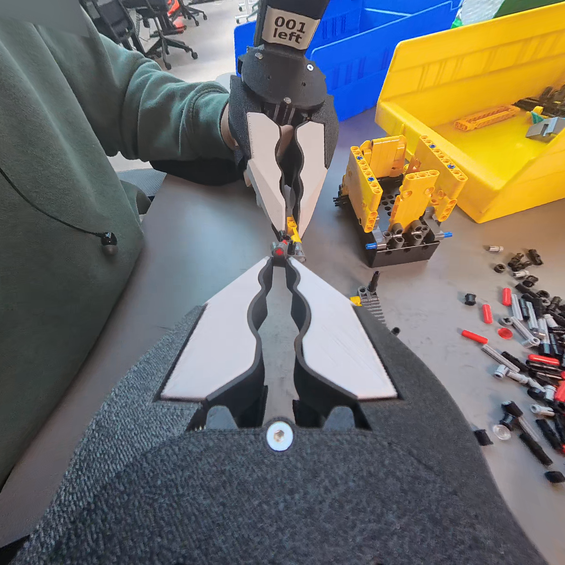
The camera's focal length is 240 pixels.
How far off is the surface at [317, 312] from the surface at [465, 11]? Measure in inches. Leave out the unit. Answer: 23.2
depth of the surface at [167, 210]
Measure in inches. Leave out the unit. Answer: 12.3
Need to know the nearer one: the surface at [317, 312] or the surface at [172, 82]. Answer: surface at [317, 312]
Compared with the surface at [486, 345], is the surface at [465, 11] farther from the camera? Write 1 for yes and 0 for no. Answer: 1
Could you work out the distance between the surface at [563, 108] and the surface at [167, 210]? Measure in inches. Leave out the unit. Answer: 21.1
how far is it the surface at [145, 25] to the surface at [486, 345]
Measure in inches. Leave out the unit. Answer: 199.1
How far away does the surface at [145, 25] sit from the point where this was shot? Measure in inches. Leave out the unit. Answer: 126.0
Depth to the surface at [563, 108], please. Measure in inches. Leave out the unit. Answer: 12.2
